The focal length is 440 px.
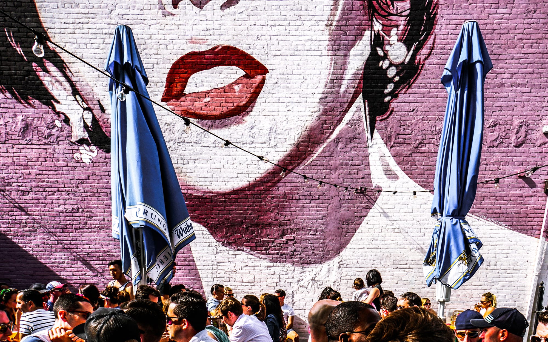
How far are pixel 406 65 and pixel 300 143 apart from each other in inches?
85.9

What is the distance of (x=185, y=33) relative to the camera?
291 inches

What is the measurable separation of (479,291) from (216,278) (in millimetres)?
4358

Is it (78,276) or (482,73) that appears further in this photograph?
(78,276)

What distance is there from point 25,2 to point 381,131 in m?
6.34

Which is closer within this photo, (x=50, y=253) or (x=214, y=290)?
(x=214, y=290)

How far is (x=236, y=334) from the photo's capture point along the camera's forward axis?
13.1 ft

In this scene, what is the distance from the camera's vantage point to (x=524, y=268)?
7.17m

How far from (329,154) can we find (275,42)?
6.90 feet

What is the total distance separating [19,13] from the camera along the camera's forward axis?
7.34m

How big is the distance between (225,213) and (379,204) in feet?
8.55

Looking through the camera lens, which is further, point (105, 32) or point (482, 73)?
point (105, 32)

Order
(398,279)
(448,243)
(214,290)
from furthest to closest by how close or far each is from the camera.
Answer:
1. (398,279)
2. (214,290)
3. (448,243)

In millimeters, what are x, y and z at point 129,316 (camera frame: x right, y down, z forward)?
(-810, 817, 2463)

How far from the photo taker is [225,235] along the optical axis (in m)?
7.43

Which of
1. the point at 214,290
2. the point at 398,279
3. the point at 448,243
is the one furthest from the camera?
the point at 398,279

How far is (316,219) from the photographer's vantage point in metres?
7.40

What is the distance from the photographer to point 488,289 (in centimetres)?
721

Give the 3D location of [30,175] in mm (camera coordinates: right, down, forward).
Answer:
(-4116, 79, 7414)

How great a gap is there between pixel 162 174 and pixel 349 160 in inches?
147

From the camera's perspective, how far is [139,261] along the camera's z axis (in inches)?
176

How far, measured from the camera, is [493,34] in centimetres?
718

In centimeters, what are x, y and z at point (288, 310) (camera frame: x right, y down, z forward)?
(24, 225, 706)
